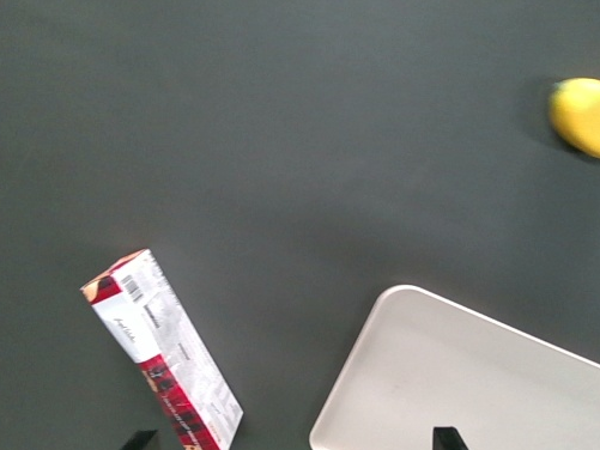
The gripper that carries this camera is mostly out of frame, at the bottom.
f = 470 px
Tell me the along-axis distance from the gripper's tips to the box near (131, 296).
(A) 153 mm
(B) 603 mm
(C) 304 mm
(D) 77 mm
C
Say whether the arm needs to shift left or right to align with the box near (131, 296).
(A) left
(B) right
A
